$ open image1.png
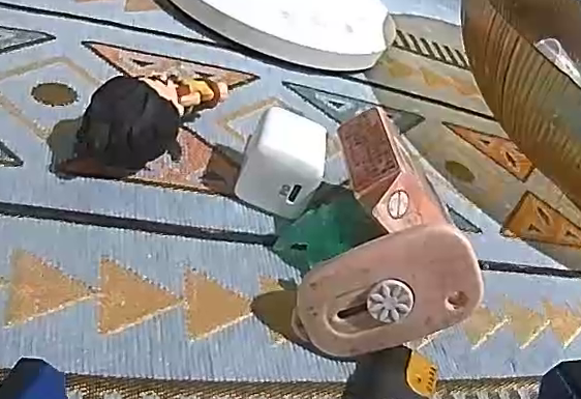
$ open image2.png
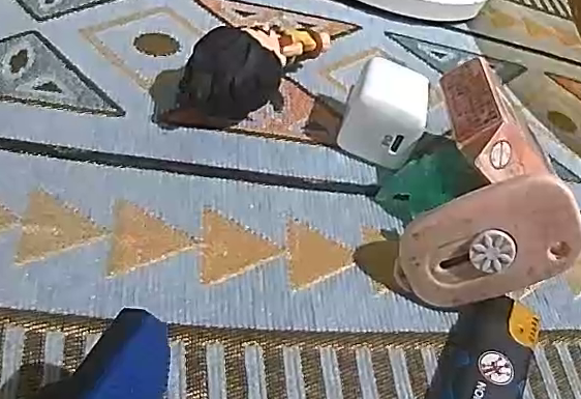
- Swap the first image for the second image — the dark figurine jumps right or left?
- right
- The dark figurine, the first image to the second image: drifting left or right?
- right
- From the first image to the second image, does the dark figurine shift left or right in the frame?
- right
